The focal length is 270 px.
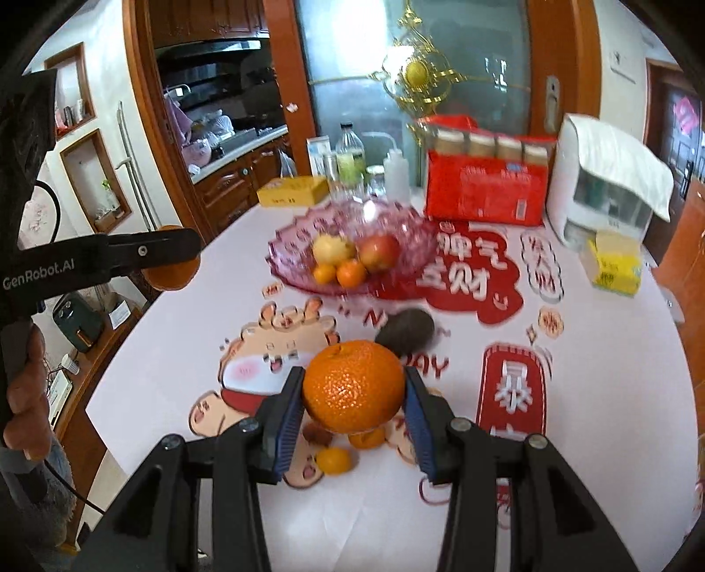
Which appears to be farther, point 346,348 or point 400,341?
point 400,341

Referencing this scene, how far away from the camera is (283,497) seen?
0.228 meters

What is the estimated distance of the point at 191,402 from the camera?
1.034 feet

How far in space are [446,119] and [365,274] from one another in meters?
0.371

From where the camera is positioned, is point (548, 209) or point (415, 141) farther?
point (415, 141)

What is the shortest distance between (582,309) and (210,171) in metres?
1.660

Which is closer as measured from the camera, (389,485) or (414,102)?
(389,485)

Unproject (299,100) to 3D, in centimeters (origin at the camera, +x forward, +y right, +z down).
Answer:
(60.2, -15.5, -58.0)

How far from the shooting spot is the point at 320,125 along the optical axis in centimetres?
67.2

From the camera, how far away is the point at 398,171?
58.0cm

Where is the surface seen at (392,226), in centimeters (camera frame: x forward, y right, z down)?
(48.6, 7.3, -14.3)

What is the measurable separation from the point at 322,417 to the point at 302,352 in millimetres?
271

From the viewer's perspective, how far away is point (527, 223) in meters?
0.506

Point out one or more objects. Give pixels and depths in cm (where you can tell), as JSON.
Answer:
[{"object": "brown fruit", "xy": [318, 434]}, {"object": "avocado", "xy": [408, 328], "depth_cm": 31.3}]

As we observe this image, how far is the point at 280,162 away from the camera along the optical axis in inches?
69.95

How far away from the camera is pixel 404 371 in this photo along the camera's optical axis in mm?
113

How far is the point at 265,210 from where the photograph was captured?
0.688m

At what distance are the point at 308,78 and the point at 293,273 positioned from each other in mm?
607
